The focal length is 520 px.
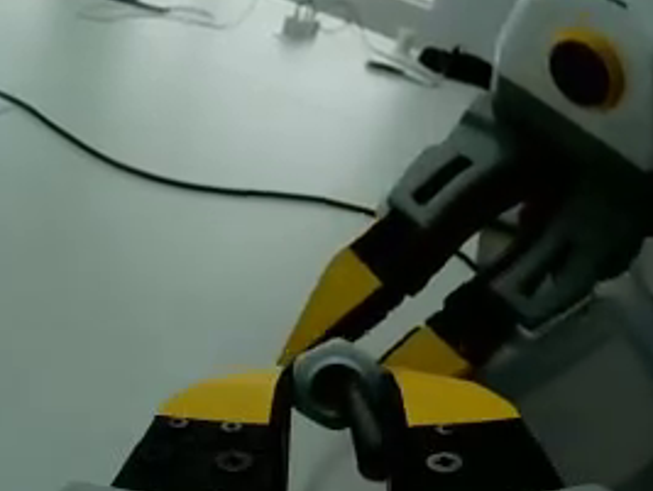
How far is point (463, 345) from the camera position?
161mm

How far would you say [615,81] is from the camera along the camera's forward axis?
13.2 cm

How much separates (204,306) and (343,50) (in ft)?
4.080

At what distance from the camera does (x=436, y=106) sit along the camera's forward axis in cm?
123.4

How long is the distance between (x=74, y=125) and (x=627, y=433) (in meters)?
0.634

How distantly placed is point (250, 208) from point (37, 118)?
11.47 inches

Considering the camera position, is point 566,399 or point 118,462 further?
point 566,399

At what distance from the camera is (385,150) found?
2.779 ft

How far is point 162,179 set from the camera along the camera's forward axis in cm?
53.9

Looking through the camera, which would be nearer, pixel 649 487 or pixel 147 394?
pixel 649 487

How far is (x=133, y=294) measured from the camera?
1.278 ft

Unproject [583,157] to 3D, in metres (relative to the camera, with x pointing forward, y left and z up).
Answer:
(0.168, -0.092, 0.028)

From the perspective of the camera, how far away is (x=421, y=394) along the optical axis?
0.106 metres

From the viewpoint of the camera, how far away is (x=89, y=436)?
27.7 cm

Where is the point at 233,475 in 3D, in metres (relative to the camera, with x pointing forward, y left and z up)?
(0.076, 0.014, -0.037)

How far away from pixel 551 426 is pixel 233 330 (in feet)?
0.814

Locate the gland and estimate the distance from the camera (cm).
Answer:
[338, 387], 12.7 cm

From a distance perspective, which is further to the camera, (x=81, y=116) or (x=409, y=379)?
(x=81, y=116)
